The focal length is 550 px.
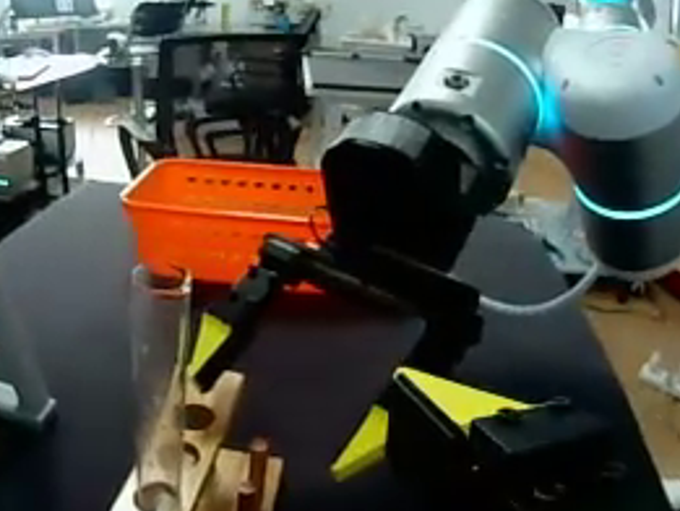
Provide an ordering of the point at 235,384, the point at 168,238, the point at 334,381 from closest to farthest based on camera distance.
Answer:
1. the point at 235,384
2. the point at 334,381
3. the point at 168,238

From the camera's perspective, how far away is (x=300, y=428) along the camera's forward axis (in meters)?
0.41

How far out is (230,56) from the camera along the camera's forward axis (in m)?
1.45

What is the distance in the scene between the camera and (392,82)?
1907mm

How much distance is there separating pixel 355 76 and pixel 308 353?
5.393 ft

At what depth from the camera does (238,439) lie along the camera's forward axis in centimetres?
38.9

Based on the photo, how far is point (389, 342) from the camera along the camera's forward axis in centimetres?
51.9

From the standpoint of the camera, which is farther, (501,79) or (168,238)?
(168,238)

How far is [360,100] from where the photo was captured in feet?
5.88

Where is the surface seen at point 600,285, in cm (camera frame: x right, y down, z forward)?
(117.9, 16.7, 228.8)

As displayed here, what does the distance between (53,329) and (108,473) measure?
18.8 centimetres

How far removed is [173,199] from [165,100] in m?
0.85

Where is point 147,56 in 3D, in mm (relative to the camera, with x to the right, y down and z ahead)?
(-840, -891, 2247)

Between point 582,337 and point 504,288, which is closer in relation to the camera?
point 582,337

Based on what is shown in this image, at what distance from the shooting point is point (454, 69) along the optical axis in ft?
1.11

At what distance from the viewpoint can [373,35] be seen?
12.359ft

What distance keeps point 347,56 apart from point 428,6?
2.80m

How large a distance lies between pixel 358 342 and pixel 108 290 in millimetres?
260

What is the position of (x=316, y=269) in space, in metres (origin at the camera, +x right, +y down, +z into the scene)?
(-0.013, 0.008, 0.315)

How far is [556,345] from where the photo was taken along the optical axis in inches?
21.14

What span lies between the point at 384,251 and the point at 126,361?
0.27m

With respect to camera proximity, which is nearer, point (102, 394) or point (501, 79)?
point (501, 79)

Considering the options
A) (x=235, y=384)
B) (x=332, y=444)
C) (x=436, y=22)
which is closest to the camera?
(x=235, y=384)
